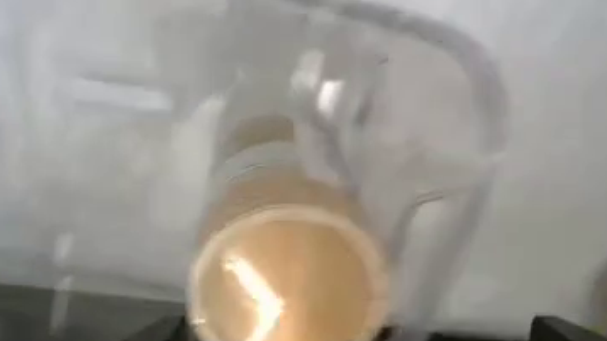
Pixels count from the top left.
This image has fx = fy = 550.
How much more forward travel do the fingers need to be level with the tan-lidded spice jar seen at (285,279)? Roughly is fine. -> Around 2 inches
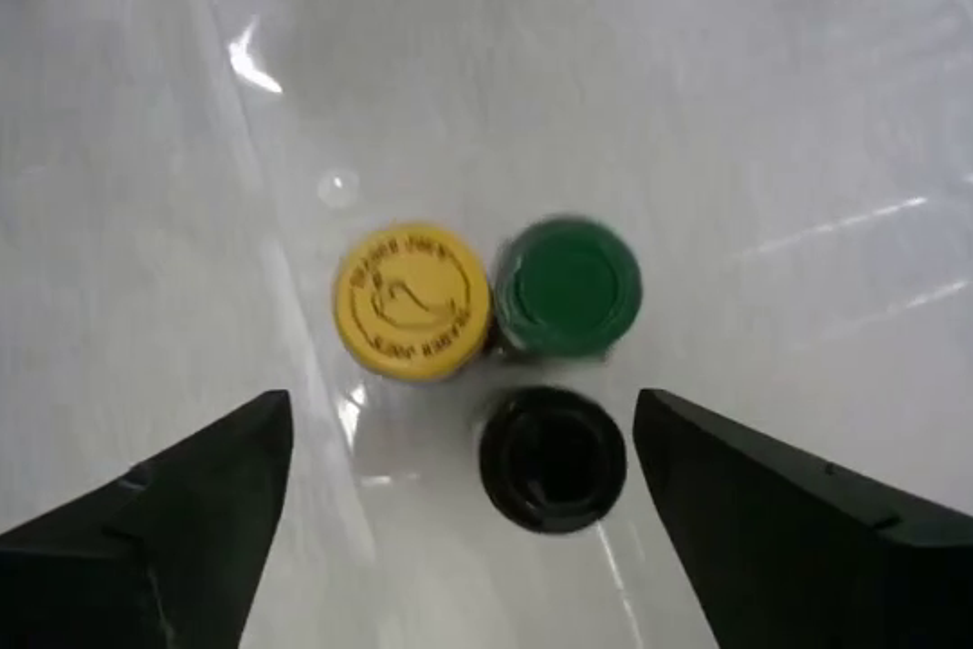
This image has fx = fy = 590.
How much more forward travel do the fingers need to be level with the green-lidded jar seen at (566,287)? Roughly is fine. -> Around 3 inches
